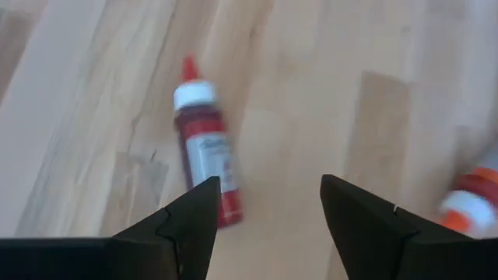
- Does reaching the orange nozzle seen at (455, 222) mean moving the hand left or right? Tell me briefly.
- Right!
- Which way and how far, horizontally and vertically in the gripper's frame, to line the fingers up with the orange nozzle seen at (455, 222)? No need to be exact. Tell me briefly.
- Move the gripper 13 cm right and 6 cm down.
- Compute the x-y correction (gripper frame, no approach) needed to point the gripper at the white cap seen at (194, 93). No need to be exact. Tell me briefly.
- It needs 5 cm left and 3 cm up.
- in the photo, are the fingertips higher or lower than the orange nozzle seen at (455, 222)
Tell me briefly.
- The fingertips are higher in the photo.
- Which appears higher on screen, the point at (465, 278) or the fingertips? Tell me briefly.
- The fingertips are higher in the camera image.
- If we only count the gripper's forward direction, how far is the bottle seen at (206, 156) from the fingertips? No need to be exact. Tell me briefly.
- Looks like 5 cm.
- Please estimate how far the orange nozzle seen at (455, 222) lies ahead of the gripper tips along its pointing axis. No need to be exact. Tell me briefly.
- That'd be 5 cm.
